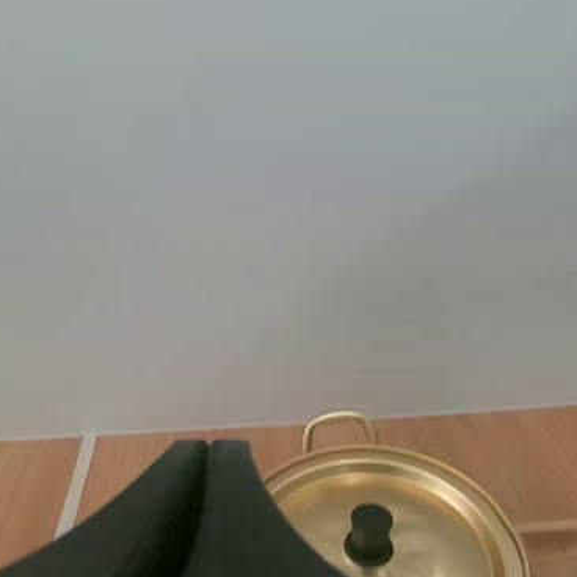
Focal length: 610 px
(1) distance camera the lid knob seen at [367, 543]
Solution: 326 millimetres
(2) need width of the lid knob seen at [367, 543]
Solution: 21 millimetres
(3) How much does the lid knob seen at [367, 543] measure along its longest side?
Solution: 33 millimetres
